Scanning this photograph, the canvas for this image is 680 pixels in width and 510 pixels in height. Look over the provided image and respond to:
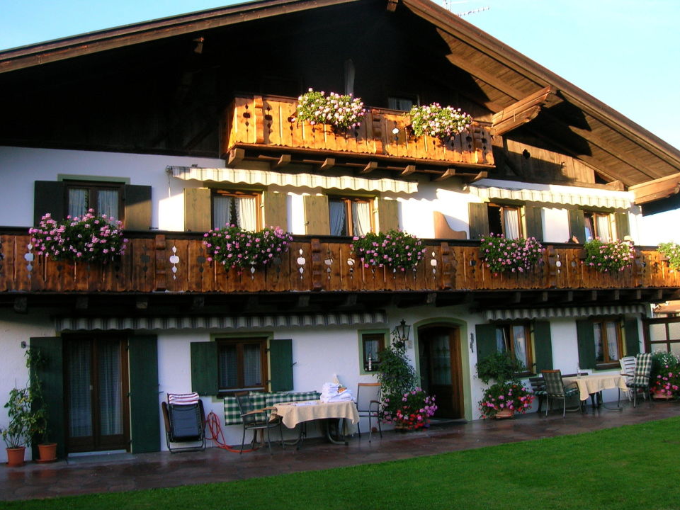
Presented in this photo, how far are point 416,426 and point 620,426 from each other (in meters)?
3.70

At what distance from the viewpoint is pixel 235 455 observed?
1291 cm

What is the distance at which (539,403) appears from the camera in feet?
58.0

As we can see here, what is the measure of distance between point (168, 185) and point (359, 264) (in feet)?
12.7

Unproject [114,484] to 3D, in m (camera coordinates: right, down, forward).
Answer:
(-3.04, 3.08, 10.51)

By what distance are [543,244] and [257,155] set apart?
21.4 feet

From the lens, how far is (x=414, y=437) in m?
14.3

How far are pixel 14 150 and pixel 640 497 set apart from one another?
36.8ft

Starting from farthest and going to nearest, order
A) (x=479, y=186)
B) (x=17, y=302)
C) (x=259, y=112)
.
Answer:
(x=479, y=186) → (x=259, y=112) → (x=17, y=302)

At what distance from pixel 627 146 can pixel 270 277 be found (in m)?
9.96

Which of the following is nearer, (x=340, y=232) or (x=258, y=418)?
(x=258, y=418)

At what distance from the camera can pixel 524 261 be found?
16266 mm

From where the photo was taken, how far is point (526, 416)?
16.9 m

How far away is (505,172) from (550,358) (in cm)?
445

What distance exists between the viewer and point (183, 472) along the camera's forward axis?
11383 millimetres

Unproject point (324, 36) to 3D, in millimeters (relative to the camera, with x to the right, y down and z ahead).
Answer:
(-333, -4571, 16328)

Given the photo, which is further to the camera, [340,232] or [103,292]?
[340,232]

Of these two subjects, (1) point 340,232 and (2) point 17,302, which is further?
(1) point 340,232

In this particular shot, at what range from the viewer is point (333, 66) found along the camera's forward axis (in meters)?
16.7

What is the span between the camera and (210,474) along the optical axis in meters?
11.0

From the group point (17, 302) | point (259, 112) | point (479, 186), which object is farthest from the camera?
point (479, 186)

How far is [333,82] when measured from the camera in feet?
54.3

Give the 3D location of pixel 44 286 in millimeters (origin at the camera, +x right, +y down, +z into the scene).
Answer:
(-4595, 491, 12156)
